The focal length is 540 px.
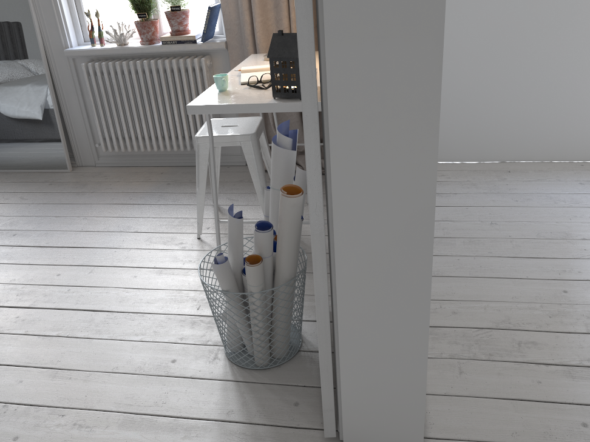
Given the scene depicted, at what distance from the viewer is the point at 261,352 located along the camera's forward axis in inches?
72.4

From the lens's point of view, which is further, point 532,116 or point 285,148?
point 532,116

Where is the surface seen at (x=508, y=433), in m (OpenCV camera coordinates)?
(0.62, 0.62, 1.56)

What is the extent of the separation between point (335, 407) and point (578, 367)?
821mm

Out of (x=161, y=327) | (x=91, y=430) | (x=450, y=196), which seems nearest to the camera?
(x=91, y=430)

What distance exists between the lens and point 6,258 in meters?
2.74

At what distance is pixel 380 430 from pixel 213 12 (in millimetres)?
2653

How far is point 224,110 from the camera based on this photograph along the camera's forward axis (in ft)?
6.91

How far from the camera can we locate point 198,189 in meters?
2.68

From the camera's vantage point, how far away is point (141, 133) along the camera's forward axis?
3.61 m

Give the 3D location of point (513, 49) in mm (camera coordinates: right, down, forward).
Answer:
(1256, -989, 3100)

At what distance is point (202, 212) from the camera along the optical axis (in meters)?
2.72

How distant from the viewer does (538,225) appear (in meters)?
2.64

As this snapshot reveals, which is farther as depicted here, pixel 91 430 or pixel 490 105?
pixel 490 105

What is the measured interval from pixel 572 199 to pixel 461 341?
1.40 m

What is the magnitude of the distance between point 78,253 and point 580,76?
294 cm

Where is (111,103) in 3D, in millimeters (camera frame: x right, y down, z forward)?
(-1199, -768, 3535)

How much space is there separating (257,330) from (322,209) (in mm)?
696

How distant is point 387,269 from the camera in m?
1.26

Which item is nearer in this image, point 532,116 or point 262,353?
point 262,353

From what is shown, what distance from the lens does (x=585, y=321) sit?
1974 mm

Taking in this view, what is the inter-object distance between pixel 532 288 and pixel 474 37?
1.62m

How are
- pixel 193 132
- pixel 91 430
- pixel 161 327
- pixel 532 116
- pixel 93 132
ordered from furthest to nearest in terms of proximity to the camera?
pixel 93 132, pixel 193 132, pixel 532 116, pixel 161 327, pixel 91 430
